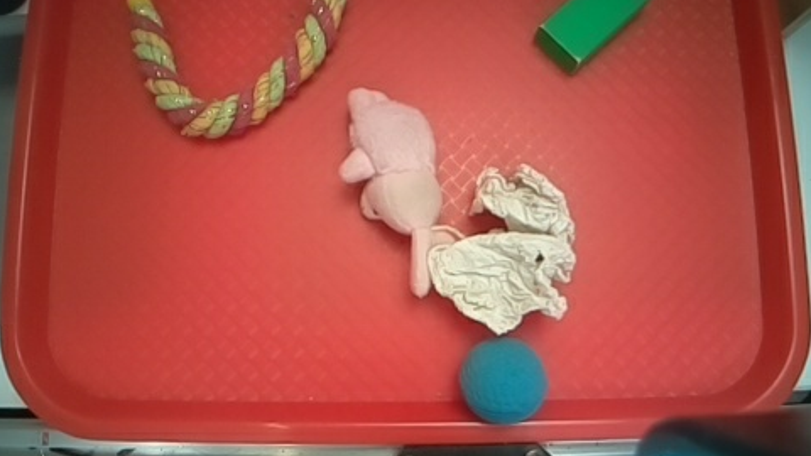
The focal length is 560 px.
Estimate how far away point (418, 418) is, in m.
0.27
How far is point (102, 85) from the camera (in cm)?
30.0
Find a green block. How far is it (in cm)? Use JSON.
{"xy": [592, 14], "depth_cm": 29.8}
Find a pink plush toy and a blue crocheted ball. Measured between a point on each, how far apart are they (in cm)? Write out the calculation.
Pink plush toy: at (396, 169), depth: about 27.3 cm
Blue crocheted ball: at (502, 380), depth: about 26.0 cm
Gap across the image: about 11.3 cm
Depth gap = 27.3 - 26.0 = 1.3 cm
Distance = sqrt(gap across the image^2 + depth gap^2) = sqrt(11.3^2 + 1.3^2) = 11.4 cm
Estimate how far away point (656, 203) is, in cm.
29.9
